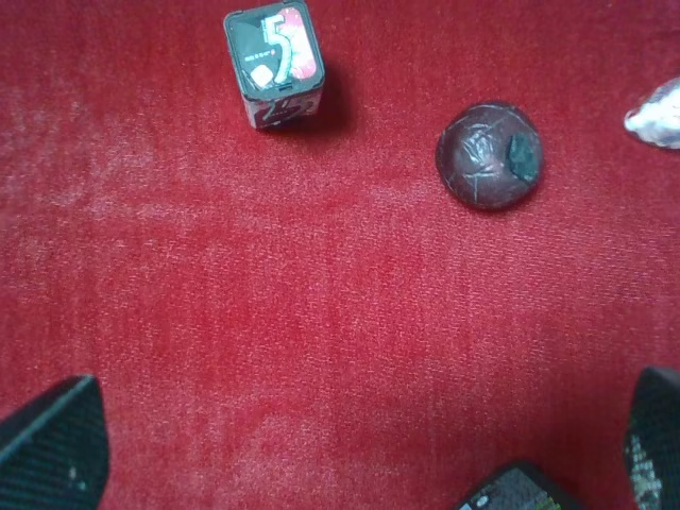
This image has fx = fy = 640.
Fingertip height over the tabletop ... 267 mm.
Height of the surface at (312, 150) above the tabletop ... 0 mm.
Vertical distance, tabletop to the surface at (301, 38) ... 79 mm.
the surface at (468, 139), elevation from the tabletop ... 49 mm.
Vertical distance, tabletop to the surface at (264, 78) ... 79 mm.
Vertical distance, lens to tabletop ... 389 mm.
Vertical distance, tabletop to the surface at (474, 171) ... 49 mm.
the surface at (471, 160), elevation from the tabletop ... 50 mm.
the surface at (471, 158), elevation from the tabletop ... 50 mm.
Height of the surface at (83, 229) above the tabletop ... 0 mm.
